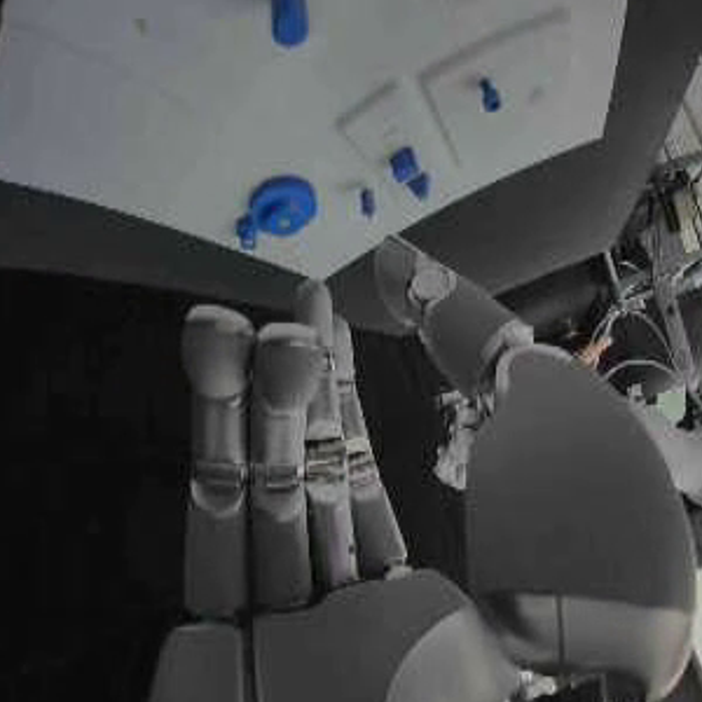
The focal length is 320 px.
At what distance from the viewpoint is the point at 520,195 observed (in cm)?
35.1

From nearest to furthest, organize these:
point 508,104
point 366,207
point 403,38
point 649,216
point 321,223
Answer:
1. point 403,38
2. point 508,104
3. point 366,207
4. point 321,223
5. point 649,216

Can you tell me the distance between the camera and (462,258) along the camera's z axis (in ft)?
1.642

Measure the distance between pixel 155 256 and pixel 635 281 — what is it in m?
1.523

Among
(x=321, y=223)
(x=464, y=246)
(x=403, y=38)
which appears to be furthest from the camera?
(x=464, y=246)

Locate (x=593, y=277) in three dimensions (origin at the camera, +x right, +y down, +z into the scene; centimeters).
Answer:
(108.8, -30.4, 114.7)

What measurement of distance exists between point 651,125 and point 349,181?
1.133 ft

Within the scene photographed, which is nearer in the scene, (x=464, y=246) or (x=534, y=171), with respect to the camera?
(x=534, y=171)

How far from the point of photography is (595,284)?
3.767 feet

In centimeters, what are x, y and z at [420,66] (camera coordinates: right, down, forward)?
(4.0, -15.9, 18.3)

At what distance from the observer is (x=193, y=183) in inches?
9.17

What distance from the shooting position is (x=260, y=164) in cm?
23.9

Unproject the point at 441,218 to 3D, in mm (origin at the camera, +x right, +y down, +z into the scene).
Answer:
(110, -137, 379)

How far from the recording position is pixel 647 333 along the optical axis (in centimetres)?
91.9

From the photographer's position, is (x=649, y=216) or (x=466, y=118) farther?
(x=649, y=216)

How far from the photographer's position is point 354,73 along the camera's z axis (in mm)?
184

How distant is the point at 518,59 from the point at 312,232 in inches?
9.49

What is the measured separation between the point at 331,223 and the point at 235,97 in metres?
0.169

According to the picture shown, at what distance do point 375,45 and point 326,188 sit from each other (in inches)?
4.99

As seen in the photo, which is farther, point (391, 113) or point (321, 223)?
point (321, 223)

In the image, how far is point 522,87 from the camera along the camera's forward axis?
7.64 inches

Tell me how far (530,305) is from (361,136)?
1409 mm

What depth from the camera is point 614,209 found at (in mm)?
394
